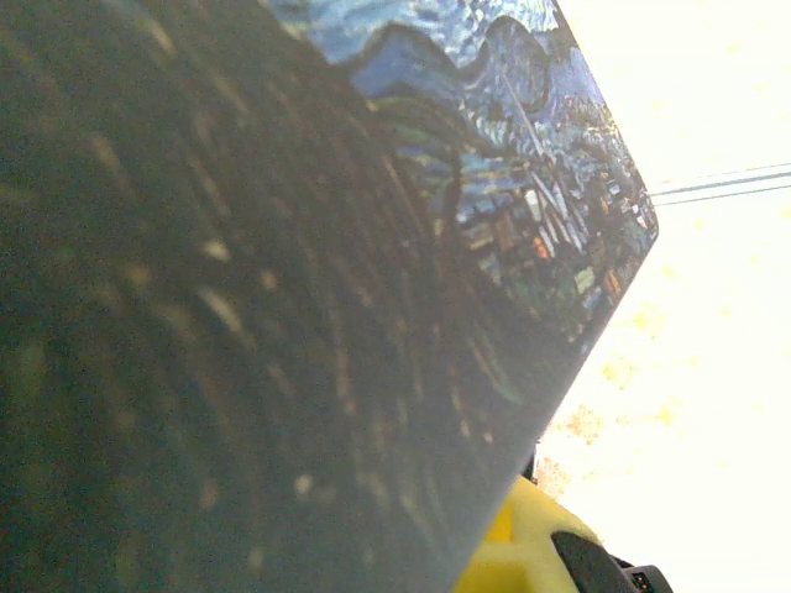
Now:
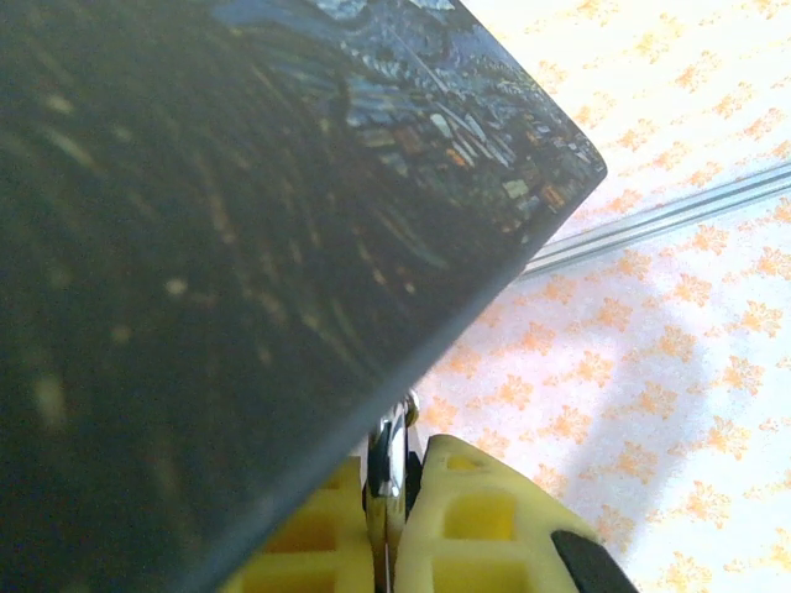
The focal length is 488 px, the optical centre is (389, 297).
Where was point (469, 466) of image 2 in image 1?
moved
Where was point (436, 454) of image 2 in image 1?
moved
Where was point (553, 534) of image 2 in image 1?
on the gripper
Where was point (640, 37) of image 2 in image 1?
out of view
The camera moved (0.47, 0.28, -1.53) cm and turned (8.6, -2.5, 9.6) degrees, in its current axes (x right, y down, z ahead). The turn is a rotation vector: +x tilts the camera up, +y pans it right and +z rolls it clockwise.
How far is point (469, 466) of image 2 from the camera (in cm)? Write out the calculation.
Same point in image 1: it moved, so can't triangulate
Depth ≈ 8.5 cm
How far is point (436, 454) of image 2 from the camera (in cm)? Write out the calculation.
Same point in image 1: it moved, so can't triangulate
Depth ≈ 8.7 cm
